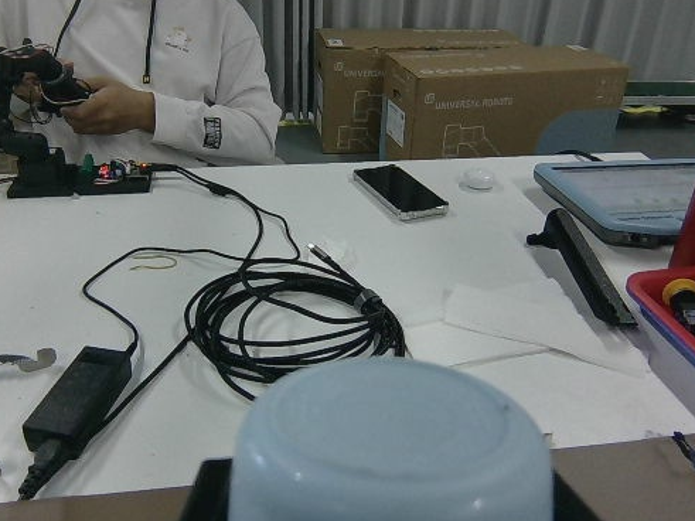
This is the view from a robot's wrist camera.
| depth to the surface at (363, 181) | 99.2 centimetres |
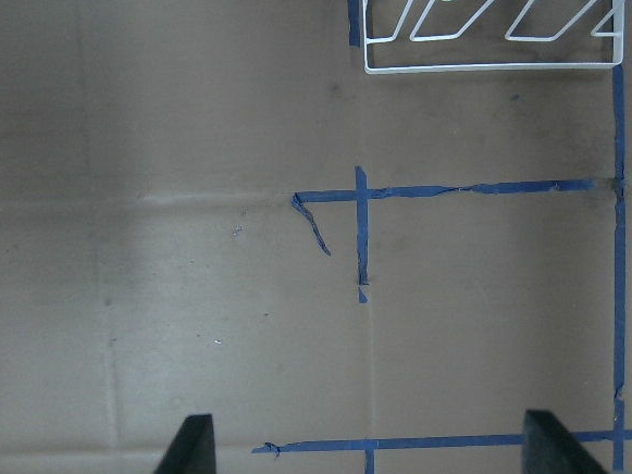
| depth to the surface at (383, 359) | 47.9 centimetres |
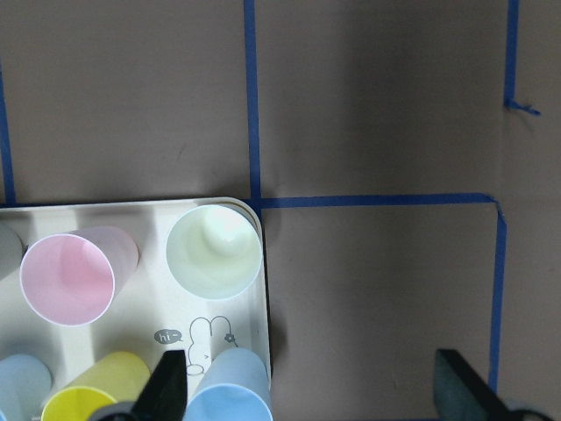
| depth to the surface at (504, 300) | 40.9 centimetres |
